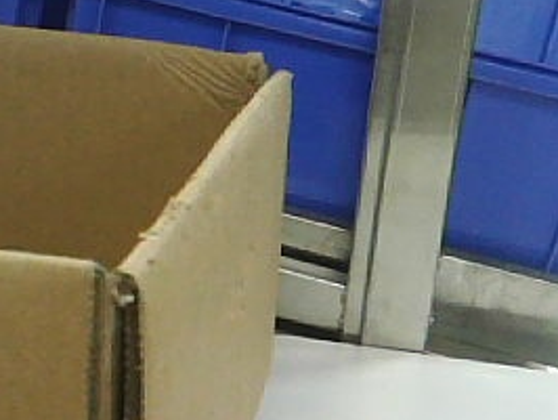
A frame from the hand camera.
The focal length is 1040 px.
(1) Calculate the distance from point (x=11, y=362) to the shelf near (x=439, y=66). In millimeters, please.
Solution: 600 millimeters
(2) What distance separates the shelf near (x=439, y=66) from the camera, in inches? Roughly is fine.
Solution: 30 inches
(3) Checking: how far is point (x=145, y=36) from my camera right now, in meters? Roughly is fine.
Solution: 0.80 meters
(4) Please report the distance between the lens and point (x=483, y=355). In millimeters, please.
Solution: 886 millimeters
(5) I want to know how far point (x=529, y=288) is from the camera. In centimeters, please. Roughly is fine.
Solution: 86 centimeters
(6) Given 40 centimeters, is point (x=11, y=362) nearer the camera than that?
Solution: Yes
